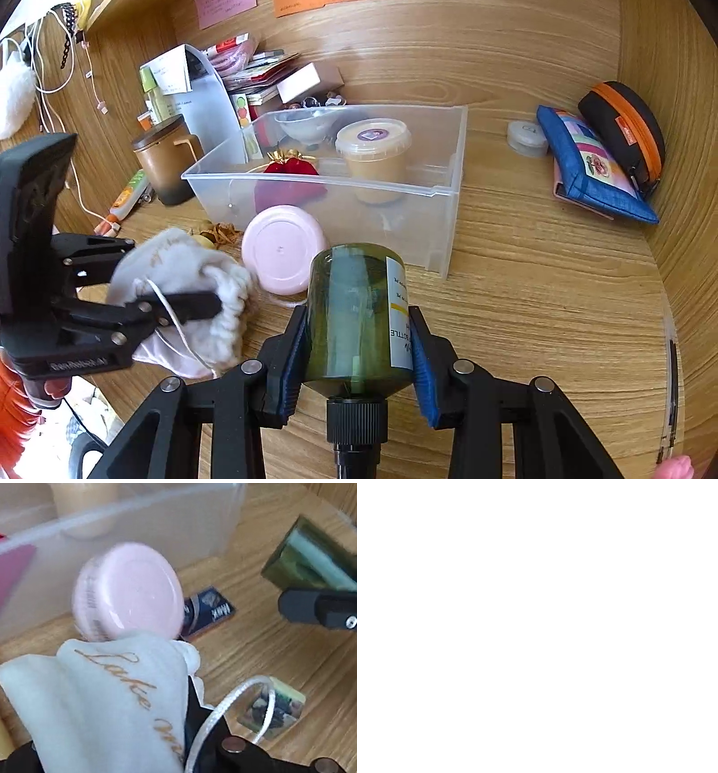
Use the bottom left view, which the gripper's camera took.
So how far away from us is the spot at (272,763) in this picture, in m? 0.075
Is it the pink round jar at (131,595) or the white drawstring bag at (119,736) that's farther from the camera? pink round jar
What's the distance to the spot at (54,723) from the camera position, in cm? 7.2
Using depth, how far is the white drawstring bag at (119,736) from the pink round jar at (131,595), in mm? 85
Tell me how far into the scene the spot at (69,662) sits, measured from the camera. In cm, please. 8.4
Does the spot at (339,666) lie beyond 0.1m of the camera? yes
